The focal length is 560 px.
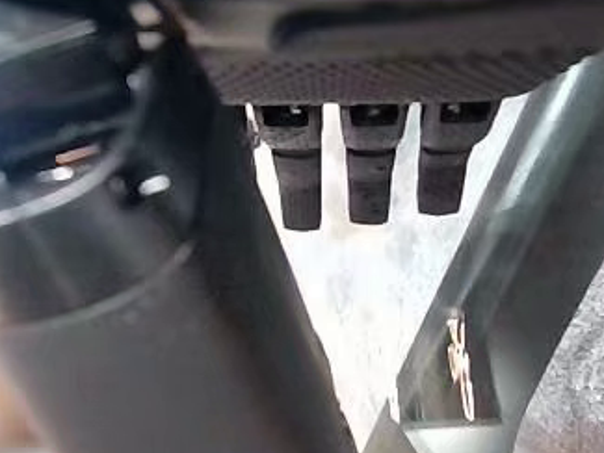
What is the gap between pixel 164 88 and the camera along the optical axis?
6.2 cm

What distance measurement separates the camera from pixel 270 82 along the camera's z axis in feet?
0.252

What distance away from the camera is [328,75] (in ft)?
0.238

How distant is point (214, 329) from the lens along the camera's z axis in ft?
0.230

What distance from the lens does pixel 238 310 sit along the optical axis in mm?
73

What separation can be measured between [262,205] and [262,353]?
0.021 metres

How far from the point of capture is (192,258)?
0.218 feet

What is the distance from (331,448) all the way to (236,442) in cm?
2.1

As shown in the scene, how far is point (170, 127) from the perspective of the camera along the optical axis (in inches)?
2.49

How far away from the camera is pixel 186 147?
0.215 ft

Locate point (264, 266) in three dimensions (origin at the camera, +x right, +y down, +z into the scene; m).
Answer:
(-0.005, 0.006, 0.077)

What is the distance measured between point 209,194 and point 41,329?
0.024 m

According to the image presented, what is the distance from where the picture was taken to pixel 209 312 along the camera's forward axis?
69mm

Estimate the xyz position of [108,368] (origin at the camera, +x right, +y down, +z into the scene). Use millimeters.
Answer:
(-23, 17, 68)

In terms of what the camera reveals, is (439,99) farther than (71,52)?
Yes

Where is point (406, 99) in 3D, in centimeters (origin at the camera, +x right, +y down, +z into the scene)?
(1.4, -1.7, 7.9)

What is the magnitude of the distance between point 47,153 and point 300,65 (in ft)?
0.100

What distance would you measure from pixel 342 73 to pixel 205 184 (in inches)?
0.87

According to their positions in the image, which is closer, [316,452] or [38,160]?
[38,160]

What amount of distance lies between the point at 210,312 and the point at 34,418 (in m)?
0.028
